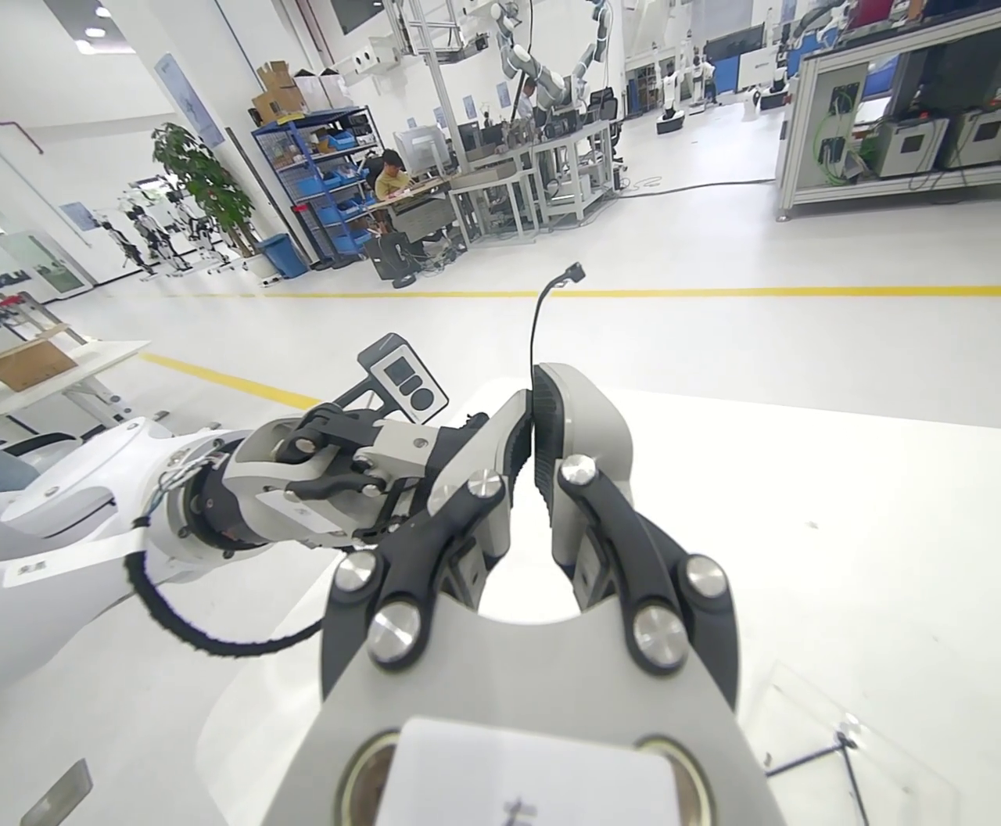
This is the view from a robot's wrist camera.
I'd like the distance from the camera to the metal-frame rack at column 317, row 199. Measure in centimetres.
Roughly 446cm from the viewpoint.

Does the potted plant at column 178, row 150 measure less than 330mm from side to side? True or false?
false

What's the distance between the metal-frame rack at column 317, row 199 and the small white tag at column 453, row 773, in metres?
About 5.73m apart.

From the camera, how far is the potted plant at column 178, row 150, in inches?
Around 157in.

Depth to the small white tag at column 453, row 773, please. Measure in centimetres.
It's roughly 4cm from the lens.

